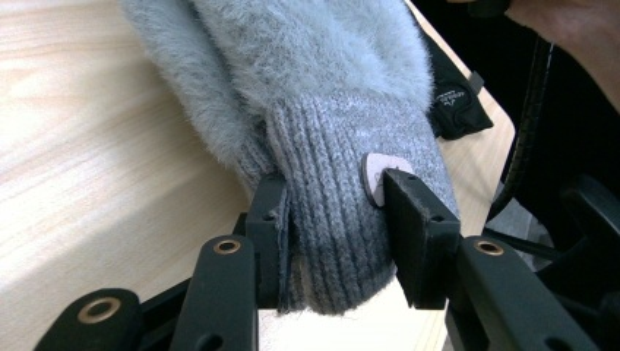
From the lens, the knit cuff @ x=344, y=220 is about 93 millimetres away.
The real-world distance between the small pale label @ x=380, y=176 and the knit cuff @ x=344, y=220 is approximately 19 millimetres.
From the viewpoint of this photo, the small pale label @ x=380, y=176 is 99 millimetres away.
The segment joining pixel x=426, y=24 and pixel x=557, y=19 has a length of 236 millimetres.
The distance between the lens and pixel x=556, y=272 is 377 millimetres.
